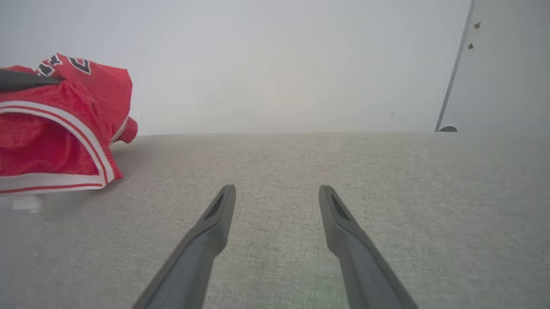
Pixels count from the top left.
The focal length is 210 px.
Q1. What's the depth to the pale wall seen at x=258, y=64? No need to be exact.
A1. 491 millimeters.

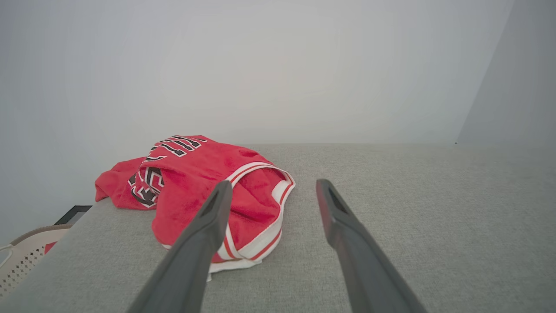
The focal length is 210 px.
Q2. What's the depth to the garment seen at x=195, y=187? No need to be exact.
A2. 207 millimeters.

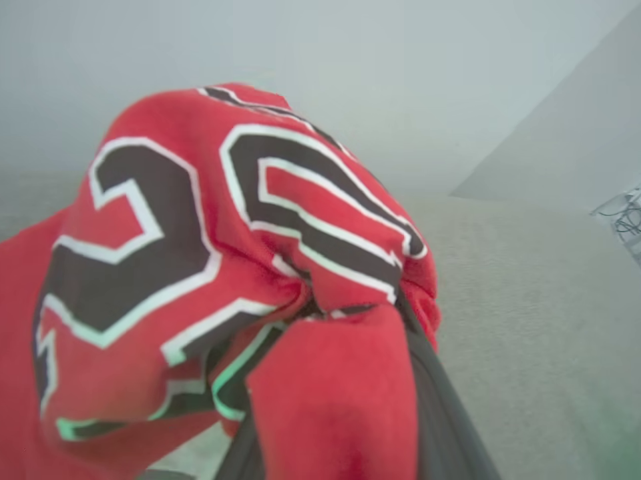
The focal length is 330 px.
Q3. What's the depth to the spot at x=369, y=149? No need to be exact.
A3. 512 millimeters.

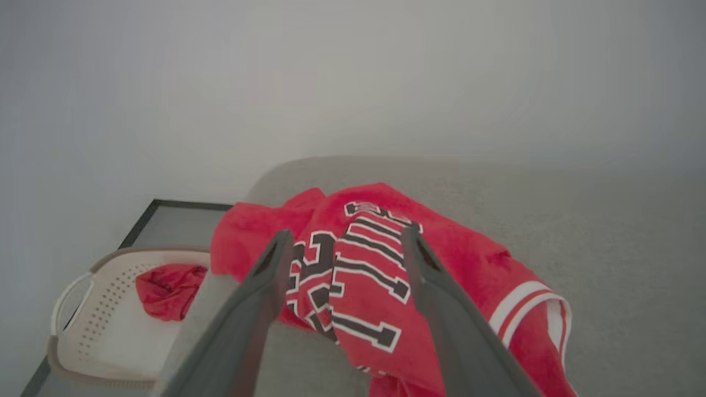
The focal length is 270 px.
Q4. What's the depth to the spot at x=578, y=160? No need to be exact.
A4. 515 millimeters.

